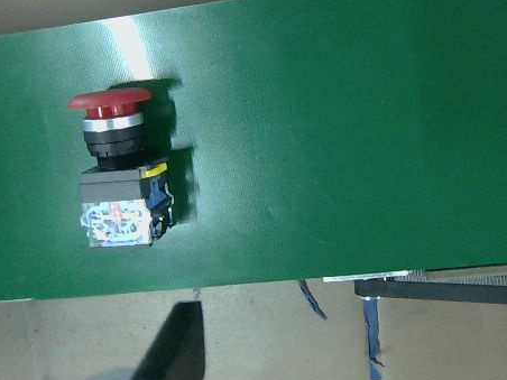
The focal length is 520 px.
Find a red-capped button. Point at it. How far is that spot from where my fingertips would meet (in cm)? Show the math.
Where the fingertips would meet: pixel (359, 311), depth ≈ 16.0 cm
Red-capped button: pixel (110, 103), depth ≈ 26.5 cm
Ahead = object depth - fingertip depth = 26.5 - 16.0 = 10.5 cm
Right of the fingertips ≈ -11.9 cm
Down from the fingertips ≈ -6.8 cm
Distance = √(ahead² + right² + down²) = √(10.5² + (-11.9)² + (-6.8)²) = 17.3 cm
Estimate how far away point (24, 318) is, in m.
0.383
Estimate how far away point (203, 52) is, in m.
0.273
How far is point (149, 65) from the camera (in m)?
0.277
